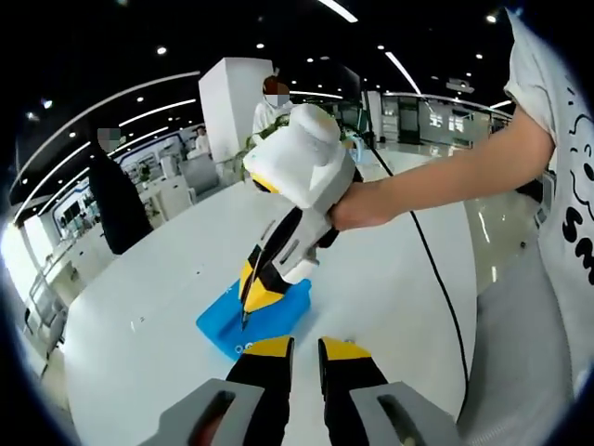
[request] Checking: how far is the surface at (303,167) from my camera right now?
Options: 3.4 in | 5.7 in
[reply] 5.7 in
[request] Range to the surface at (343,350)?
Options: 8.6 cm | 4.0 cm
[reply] 8.6 cm
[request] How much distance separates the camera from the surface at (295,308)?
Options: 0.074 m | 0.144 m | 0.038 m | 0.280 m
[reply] 0.280 m
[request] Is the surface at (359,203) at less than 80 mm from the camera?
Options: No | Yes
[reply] No
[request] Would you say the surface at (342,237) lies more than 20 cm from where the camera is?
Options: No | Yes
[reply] Yes
